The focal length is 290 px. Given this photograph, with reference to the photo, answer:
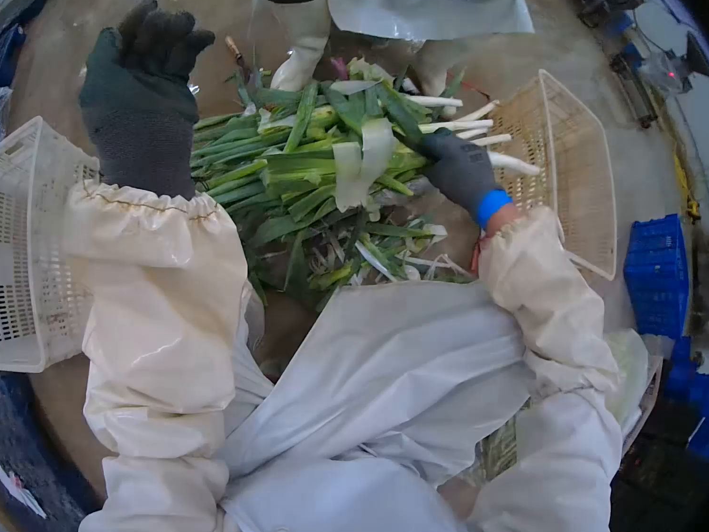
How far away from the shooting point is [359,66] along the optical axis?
1.735 ft

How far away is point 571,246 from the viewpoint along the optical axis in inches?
34.20

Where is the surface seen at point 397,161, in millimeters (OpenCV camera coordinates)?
(63, -148, 393)

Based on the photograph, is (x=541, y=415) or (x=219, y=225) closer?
(x=219, y=225)

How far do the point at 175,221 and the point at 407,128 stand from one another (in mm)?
508

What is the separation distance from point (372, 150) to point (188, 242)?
11.19 inches

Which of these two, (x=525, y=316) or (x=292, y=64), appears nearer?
(x=525, y=316)

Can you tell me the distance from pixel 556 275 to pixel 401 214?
1.813 ft

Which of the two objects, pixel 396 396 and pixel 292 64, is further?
pixel 292 64

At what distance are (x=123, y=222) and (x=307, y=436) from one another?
0.329 metres

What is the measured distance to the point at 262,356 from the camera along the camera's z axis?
683mm

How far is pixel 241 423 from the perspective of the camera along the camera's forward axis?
0.296m

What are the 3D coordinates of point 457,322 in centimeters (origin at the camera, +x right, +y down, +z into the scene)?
(14.7, 7.9, 39.0)

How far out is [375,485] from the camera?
210mm

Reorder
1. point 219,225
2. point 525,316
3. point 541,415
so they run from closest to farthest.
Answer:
point 219,225, point 541,415, point 525,316

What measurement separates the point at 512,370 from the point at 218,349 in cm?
35.9

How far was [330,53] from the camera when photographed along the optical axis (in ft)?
2.550

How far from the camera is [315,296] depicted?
73.5 cm

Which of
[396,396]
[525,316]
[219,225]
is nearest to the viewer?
[219,225]

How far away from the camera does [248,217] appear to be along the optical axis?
521 millimetres

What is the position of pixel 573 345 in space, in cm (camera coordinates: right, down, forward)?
(22.7, 7.9, 22.8)

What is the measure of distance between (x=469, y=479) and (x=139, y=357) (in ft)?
2.748

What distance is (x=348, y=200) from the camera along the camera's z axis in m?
0.469
